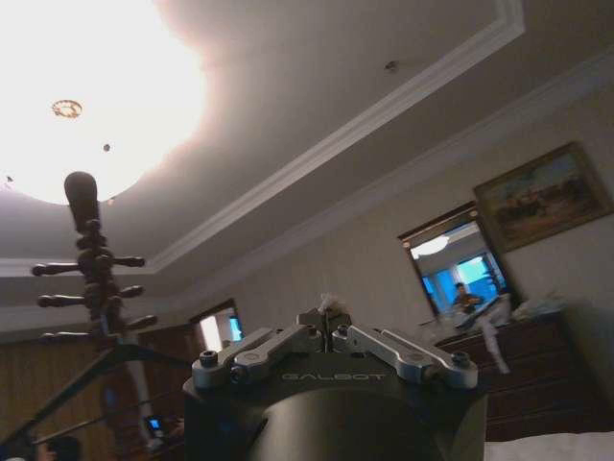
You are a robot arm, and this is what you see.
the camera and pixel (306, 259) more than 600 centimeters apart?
nope
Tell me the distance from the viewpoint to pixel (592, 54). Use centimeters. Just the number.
279
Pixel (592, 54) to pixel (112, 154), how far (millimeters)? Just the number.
3376
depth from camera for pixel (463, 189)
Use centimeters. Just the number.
334
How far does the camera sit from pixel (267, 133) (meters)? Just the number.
2.66
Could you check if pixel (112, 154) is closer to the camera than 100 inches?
yep
